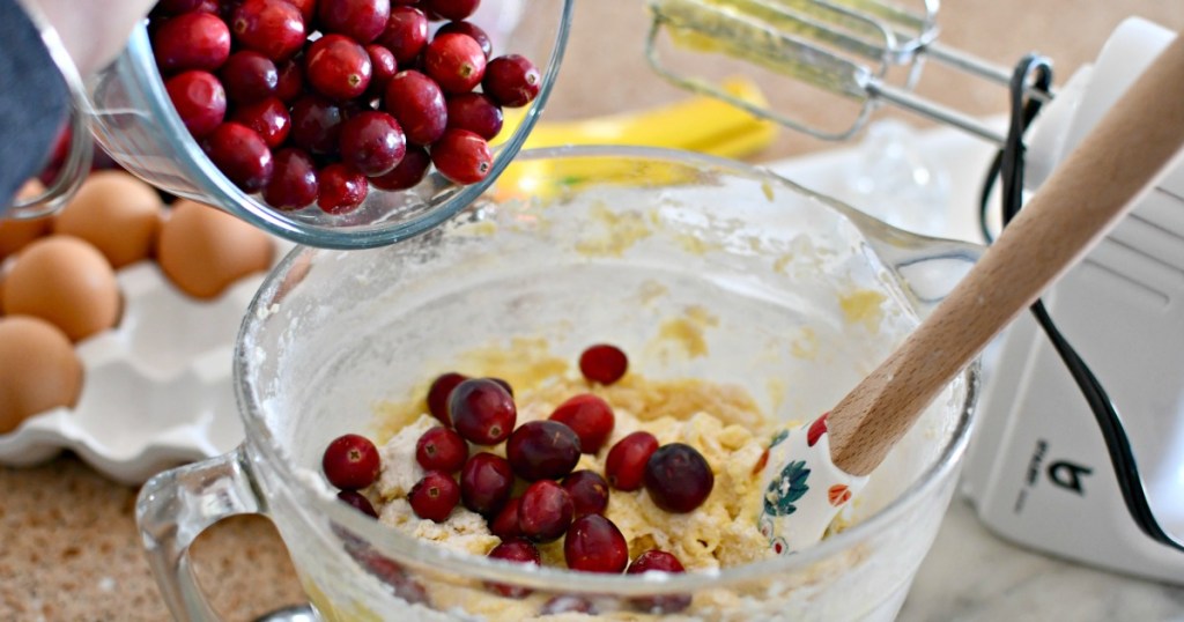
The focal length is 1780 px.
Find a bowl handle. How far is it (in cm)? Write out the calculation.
Location: (187, 520)
Endpoints: (164, 602), (238, 445)
Size in pixels = √((238 − 164)² + (602 − 445)²) = 174 px
Physical size ≈ 4.4 cm
Depth = focal length × physical size / size in pixels = 1780 × 4.4 / 174 = 45.0 cm
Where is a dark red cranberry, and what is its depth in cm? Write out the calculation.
Location: (542, 450)
Endpoints: (505, 452), (579, 448)
Size in pixels = √((579 − 505)² + (452 − 448)²) = 74 px
Physical size ≈ 2.1 cm
Depth = focal length × physical size / size in pixels = 1780 × 2.1 / 74 = 50.5 cm
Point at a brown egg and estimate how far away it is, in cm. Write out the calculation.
Location: (208, 249)
Endpoints: (156, 242), (269, 257)
Size in pixels = √((269 − 156)² + (257 − 242)²) = 114 px
Physical size ≈ 4.2 cm
Depth = focal length × physical size / size in pixels = 1780 × 4.2 / 114 = 65.6 cm
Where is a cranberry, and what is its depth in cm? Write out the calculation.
Location: (191, 43)
Endpoints: (152, 47), (229, 37)
Size in pixels = √((229 − 152)² + (47 − 37)²) = 78 px
Physical size ≈ 1.9 cm
Depth = focal length × physical size / size in pixels = 1780 × 1.9 / 78 = 43.4 cm
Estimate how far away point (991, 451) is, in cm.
56.6
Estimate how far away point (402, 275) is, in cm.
53.8
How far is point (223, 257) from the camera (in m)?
0.65
